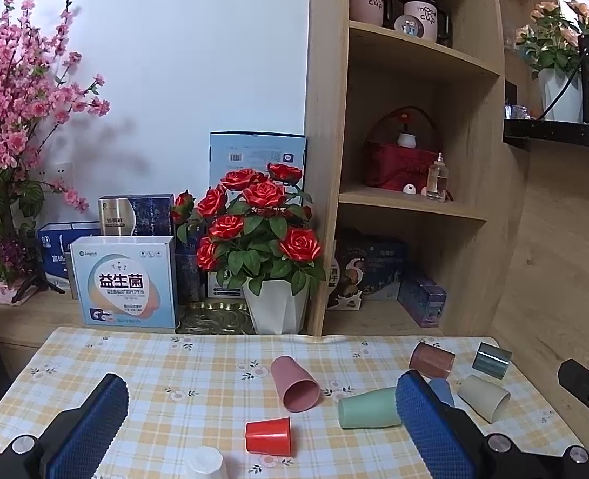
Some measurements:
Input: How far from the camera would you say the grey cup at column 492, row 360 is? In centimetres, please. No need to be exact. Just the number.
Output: 66
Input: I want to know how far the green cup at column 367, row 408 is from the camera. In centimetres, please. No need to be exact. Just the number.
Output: 49
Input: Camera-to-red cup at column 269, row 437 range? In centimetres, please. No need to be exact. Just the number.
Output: 42
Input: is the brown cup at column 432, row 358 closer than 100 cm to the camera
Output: yes
